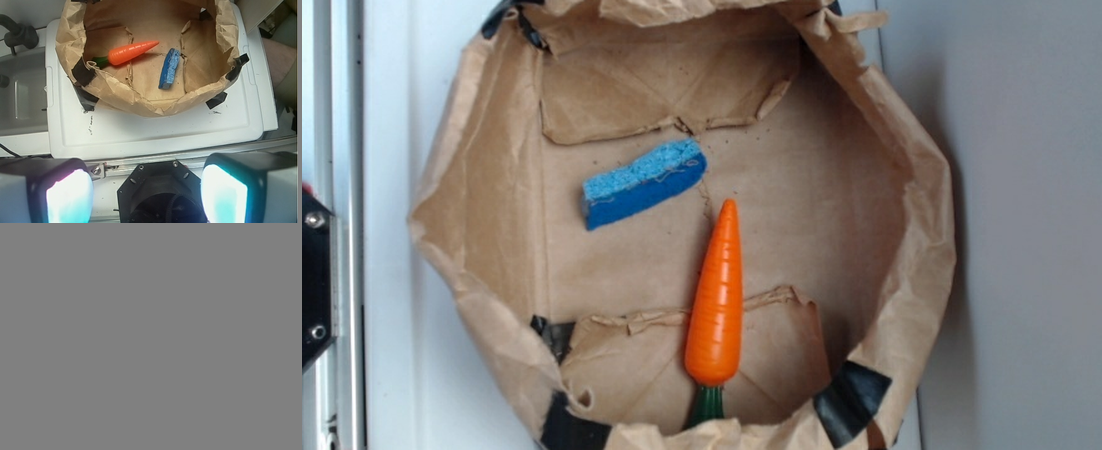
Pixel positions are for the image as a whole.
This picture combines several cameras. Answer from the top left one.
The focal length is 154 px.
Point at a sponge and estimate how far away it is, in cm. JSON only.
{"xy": [169, 68], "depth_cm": 27.9}
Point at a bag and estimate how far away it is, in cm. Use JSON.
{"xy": [139, 100], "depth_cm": 17.0}
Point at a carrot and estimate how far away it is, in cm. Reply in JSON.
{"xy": [132, 51], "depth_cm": 27.8}
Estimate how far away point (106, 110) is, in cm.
30.1
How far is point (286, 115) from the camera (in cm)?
33.5
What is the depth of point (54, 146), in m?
0.297
